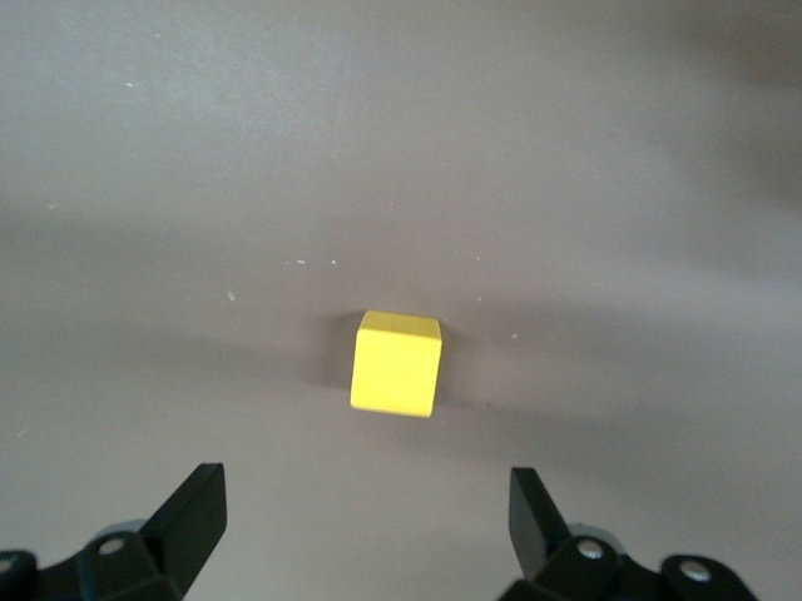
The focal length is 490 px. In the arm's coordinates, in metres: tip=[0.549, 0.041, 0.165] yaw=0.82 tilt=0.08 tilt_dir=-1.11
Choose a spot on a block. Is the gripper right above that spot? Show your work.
Block: at (397, 363)
Going straight down, the gripper lands at: (389, 362)
Gap right in the image ≈ 0.004 m
Gap up in the image ≈ 0.000 m
Image right, in the arm's axes = (cos(yaw), sin(yaw)) = (cos(0.82), sin(0.82)) = (0.682, 0.731)
Image up, in the arm's axes = (-sin(yaw), cos(yaw)) = (-0.731, 0.682)
Move = gap right * image right + gap up * image up = 0.004 * (0.682, 0.731) + 0.000 * (-0.731, 0.682) = (0.003, 0.003) m
Target = tip + move = (0.549, 0.041) + (0.003, 0.003) = (0.552, 0.044) m
Distance to move = sqrt(0.003^2 + 0.003^2) = 0.004 m
Lined up (within 0.02 m)? 0.004 < 0.02, so yes
